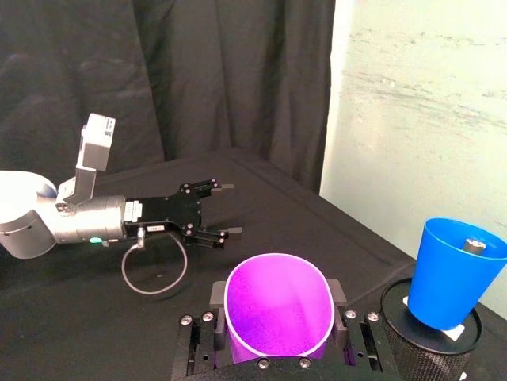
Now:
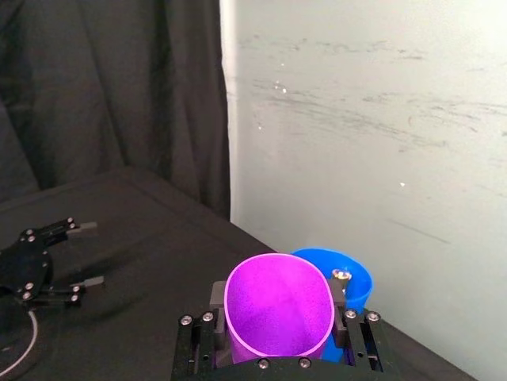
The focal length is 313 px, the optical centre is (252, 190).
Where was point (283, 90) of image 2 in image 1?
[392, 84]
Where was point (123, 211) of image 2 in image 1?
[235, 184]
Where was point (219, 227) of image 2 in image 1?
[320, 207]
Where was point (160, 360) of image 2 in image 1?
hidden
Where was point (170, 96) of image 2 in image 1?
[278, 85]
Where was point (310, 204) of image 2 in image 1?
[405, 199]
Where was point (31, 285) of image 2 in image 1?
[191, 225]
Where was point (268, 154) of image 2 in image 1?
[366, 146]
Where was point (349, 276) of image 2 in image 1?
[484, 245]
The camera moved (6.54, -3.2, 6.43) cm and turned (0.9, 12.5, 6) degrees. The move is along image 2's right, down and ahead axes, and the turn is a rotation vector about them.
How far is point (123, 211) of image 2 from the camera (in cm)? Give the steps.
Same point in image 1: (235, 184)
Lens distortion: small
Without the rotation = (235, 184) rotated by (-0.9, -12.5, -6) degrees = (164, 194)
Parallax in x = 164 − 123 = 41 px
Pixels from centre = 164 − 252 = -88 px
Depth = (focal length × move right − pixels from centre × move ahead) ÷ parallax = (313 × 6.54 − (-88) × 6.43) ÷ 41 = (2047.02 − (-565.84)) ÷ 41 = 2612.86 ÷ 41 = 63.7 cm
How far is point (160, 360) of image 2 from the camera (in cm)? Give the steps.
Same point in image 1: hidden, so can't triangulate
Estimated depth ≈ 35.4 cm
